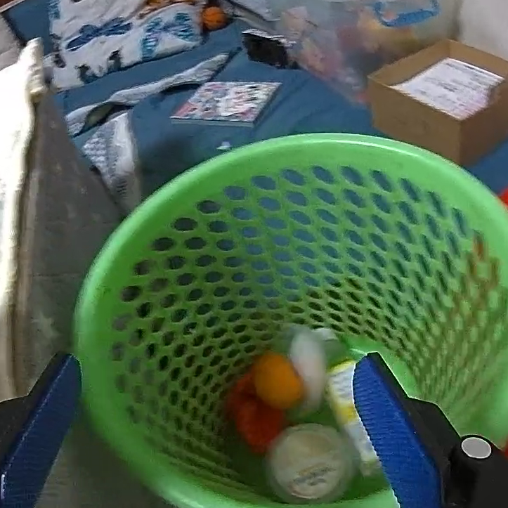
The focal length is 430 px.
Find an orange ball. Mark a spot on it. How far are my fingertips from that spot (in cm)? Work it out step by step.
Where the fingertips would meet: at (220, 363), depth: about 12.9 cm
Orange ball: at (277, 382), depth: about 38.6 cm
Forward = object depth - fingertip depth = 38.6 - 12.9 = 25.7 cm
Right of the fingertips: about 5.5 cm
Down from the fingertips: about 9.2 cm
Total distance = sqrt(forward^2 + right^2 + down^2) = sqrt(25.7^2 + 5.5^2 + 9.2^2) = 27.8 cm
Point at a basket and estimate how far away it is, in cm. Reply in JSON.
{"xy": [374, 239], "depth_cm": 33.6}
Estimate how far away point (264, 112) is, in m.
0.869
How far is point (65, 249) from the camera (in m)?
0.345
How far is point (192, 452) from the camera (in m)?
0.284
